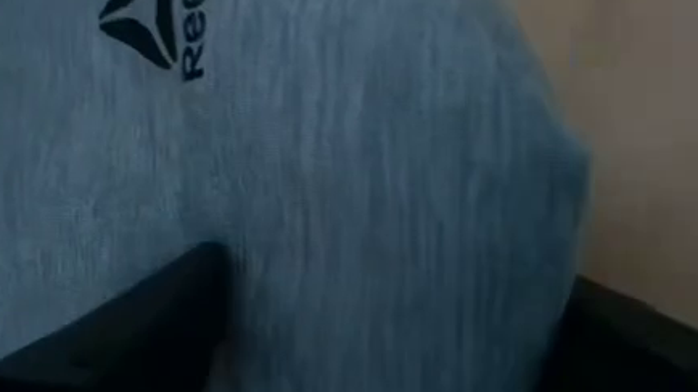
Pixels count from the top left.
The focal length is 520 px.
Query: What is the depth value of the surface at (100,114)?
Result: Depth: 5.2 inches.
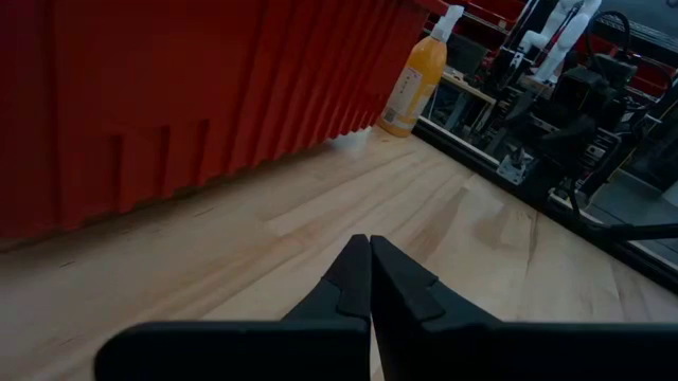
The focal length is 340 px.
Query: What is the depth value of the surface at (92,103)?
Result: Depth: 7.0 inches.
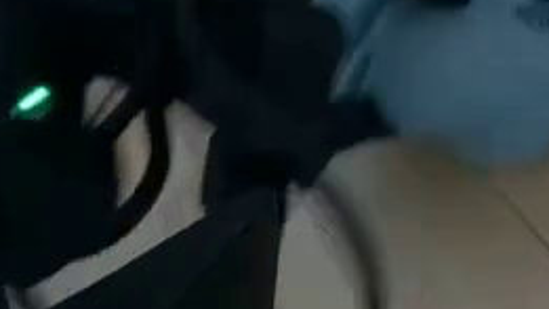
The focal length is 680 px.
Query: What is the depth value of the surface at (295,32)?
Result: Depth: 8.8 inches.
